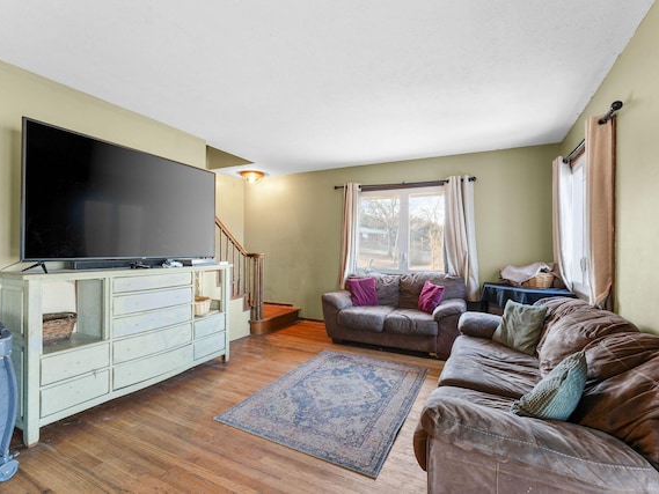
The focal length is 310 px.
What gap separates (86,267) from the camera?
241 cm

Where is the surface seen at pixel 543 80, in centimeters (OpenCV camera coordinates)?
(163, -127, 241)

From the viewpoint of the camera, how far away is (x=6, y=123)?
221 centimetres

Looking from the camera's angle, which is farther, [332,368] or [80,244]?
[332,368]

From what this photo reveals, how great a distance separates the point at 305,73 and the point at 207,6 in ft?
2.60

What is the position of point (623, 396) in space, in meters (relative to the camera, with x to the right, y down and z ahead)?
(1.12, 0.57, 1.20)

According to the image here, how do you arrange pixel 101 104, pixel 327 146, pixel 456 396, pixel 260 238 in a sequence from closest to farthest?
1. pixel 456 396
2. pixel 101 104
3. pixel 327 146
4. pixel 260 238

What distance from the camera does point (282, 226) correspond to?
5.51 meters

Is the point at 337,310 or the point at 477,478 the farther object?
the point at 337,310

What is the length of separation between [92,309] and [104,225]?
0.67 m

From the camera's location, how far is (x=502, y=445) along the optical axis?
1104 mm

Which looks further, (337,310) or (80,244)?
(337,310)

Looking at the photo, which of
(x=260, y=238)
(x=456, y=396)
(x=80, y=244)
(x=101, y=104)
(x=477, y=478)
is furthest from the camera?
(x=260, y=238)

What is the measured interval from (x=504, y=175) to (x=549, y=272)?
4.39ft

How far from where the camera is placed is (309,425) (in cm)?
217

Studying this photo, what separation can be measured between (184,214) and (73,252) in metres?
1.02

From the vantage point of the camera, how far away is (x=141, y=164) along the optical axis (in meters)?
2.73

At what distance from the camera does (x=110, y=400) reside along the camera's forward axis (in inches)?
97.6

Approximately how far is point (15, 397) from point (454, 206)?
442 centimetres

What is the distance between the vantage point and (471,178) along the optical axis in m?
4.16

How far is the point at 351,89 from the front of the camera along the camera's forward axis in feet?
8.31

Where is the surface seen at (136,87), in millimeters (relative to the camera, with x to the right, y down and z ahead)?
(-1559, -1286, 2486)

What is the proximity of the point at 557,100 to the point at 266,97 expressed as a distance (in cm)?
251
